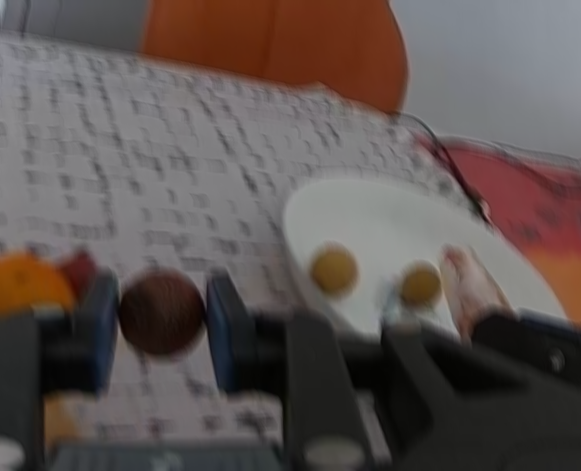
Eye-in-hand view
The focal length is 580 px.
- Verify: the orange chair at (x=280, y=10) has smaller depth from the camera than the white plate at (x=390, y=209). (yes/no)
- No.
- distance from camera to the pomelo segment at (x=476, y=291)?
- From the lens, the pomelo segment at (x=476, y=291) is about 22.4 cm away.
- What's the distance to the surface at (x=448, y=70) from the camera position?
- The camera's distance to the surface at (x=448, y=70) comes out to 122.7 cm.
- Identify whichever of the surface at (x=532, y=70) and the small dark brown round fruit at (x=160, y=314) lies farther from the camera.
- Of the surface at (x=532, y=70) and the small dark brown round fruit at (x=160, y=314), the one sitting further away is the surface at (x=532, y=70).
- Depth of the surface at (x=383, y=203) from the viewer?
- The camera's distance to the surface at (x=383, y=203) comes out to 40.1 cm.
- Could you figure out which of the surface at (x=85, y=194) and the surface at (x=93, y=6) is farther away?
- Ranking the surface at (x=85, y=194) and the surface at (x=93, y=6) by depth, the farther comes out as the surface at (x=93, y=6).
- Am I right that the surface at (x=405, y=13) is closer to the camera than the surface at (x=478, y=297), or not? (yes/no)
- No.
